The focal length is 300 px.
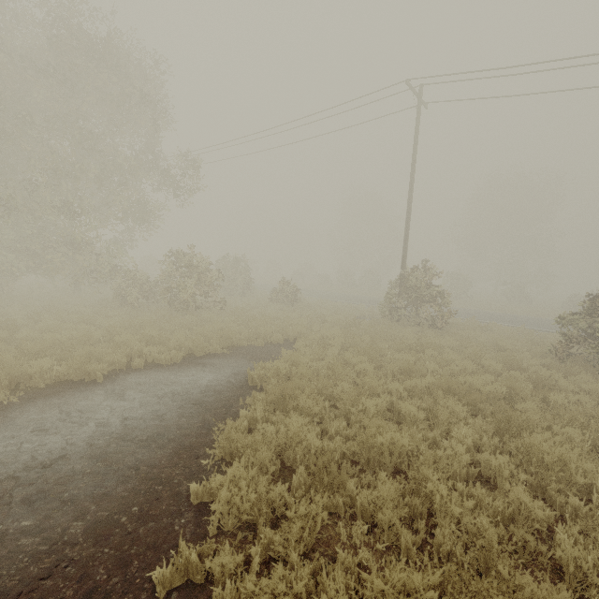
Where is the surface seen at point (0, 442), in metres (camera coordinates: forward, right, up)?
(5.00, -4.99, -2.38)

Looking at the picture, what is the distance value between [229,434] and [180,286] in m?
10.8

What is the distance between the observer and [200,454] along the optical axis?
16.3ft

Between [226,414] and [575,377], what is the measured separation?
10.1 metres

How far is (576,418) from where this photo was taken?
19.5 ft

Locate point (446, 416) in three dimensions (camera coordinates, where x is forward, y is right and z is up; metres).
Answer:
(5.82, 2.86, -2.28)

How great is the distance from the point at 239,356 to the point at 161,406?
12.5 ft

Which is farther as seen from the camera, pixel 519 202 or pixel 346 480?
pixel 519 202

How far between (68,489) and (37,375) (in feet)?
13.5

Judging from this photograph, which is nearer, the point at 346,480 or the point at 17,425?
the point at 346,480

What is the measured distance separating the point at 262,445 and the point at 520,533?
335cm

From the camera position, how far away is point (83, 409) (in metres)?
6.19

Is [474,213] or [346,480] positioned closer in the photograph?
[346,480]

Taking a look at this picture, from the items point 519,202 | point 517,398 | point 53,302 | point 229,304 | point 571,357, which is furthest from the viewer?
point 519,202

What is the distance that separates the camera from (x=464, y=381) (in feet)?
26.2

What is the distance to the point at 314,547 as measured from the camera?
11.3 ft

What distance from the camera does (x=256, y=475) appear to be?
4.14 metres

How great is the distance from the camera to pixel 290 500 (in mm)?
3746

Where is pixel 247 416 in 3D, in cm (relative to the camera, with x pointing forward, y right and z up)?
(584, -101, -227)

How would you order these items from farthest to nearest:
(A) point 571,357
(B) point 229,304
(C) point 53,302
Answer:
1. (B) point 229,304
2. (C) point 53,302
3. (A) point 571,357

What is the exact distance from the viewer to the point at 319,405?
5859mm
